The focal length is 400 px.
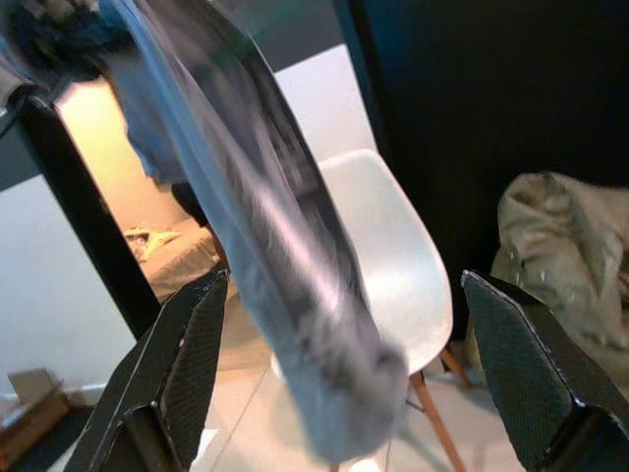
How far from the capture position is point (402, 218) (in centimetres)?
99.3

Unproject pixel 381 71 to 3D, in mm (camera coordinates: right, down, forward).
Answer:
(176, -401, 1008)

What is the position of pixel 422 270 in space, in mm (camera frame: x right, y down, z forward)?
(271, 104, 979)

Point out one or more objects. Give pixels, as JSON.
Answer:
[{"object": "shorts", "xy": [286, 275]}]

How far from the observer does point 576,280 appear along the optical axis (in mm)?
793

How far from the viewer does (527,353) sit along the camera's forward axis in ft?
0.264

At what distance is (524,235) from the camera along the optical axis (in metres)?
0.907

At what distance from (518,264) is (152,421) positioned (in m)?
1.005

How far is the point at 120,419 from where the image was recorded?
2.56 inches

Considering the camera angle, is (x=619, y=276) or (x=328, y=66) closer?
(x=619, y=276)

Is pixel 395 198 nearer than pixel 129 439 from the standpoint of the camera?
No

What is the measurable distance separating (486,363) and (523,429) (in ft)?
0.080

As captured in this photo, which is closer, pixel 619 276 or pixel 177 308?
pixel 177 308

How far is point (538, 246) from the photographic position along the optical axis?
885 millimetres

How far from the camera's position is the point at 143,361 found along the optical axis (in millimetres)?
75

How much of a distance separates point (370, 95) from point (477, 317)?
38.28 inches

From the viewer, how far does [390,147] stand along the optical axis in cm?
104.3

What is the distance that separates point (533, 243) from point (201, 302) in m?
0.959
